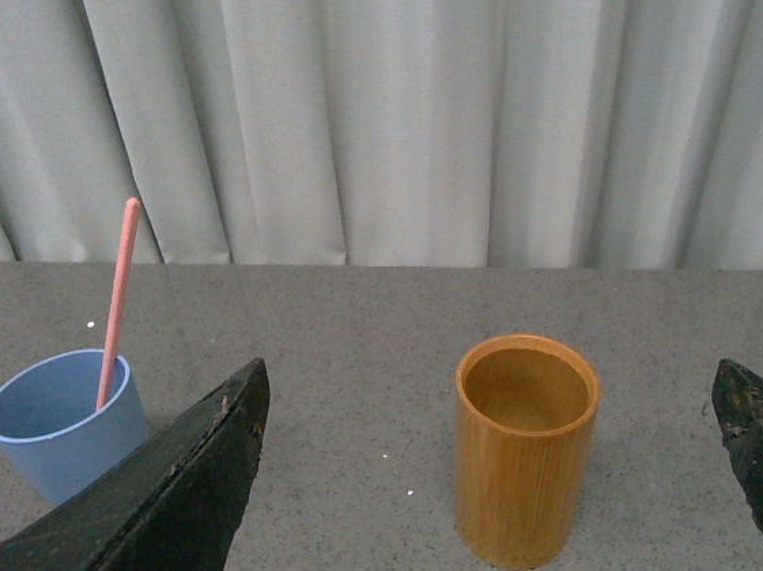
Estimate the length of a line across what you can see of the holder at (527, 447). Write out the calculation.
True size ~ 7.7 cm
Edges: (457, 451), (589, 451)
Apparent size = 589 - 457 = 132 px
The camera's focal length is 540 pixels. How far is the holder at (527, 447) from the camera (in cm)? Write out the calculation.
Distance from the camera = focal length * true size / apparent size = 540 * 7.7 / 132 = 31.5 cm
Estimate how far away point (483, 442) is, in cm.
30.3
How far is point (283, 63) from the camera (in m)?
0.527
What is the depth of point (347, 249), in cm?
66.8
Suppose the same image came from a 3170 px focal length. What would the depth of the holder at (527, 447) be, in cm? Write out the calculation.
Distance from the camera = focal length * true size / apparent size = 3170 * 7.7 / 132 = 184.9 cm
